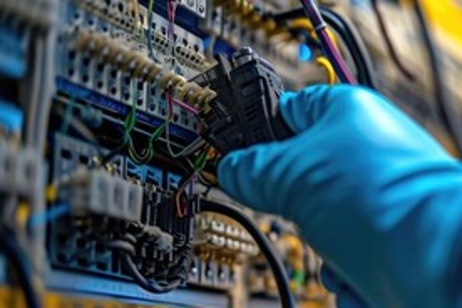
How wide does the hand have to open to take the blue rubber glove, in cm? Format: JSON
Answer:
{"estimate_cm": 10.2}
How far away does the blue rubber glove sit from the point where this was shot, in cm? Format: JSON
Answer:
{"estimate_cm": 88.1}
